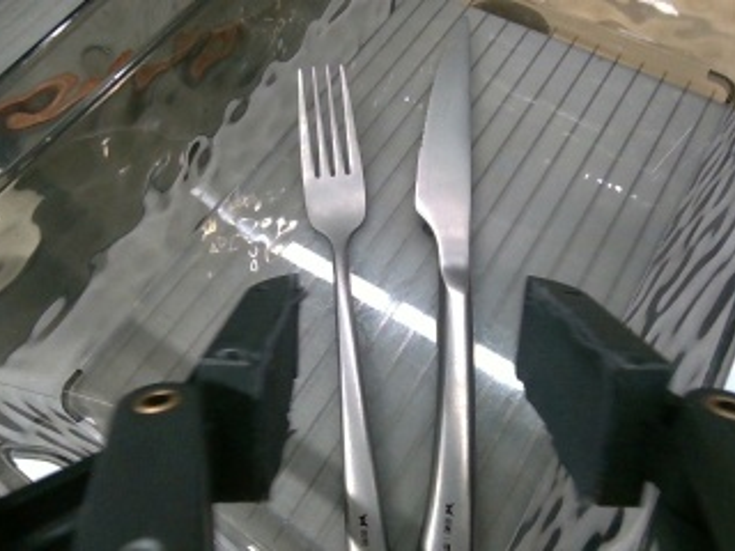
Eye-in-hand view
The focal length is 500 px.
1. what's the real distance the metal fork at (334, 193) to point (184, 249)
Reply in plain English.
In the real scene, the metal fork at (334, 193) and point (184, 249) are separated by 0.061 meters, point to point.
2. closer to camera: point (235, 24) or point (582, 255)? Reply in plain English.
Between point (582, 255) and point (235, 24), the nearer to the camera turns out to be point (235, 24).
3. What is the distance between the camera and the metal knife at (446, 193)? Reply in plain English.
From the look of it, the metal knife at (446, 193) is 0.191 meters from the camera.
